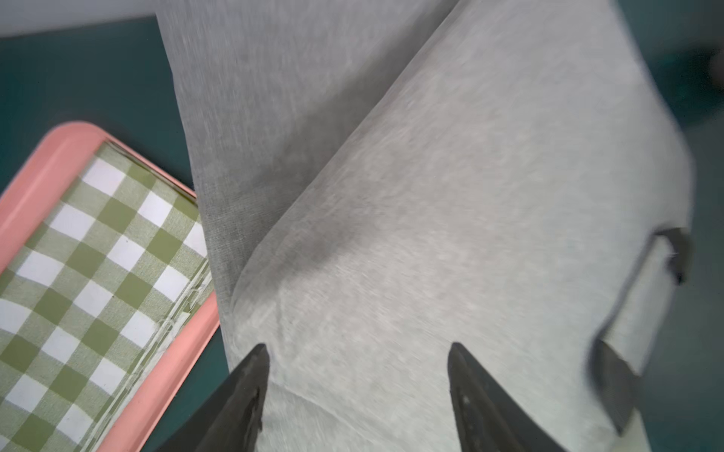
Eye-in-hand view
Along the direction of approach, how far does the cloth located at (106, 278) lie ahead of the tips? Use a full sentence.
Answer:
The gripper's remaining advance to be level with the cloth located at (106, 278) is 5 inches.
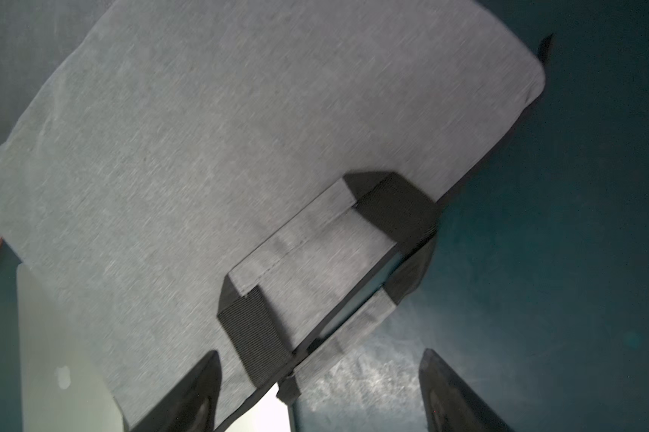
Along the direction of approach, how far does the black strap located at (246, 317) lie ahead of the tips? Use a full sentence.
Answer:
The gripper's remaining advance to be level with the black strap located at (246, 317) is 3 inches.
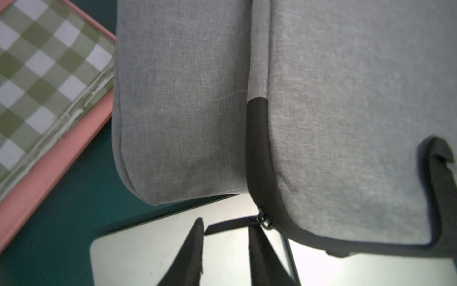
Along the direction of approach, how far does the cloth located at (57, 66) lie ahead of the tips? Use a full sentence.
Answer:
The gripper's remaining advance to be level with the cloth located at (57, 66) is 6 inches.
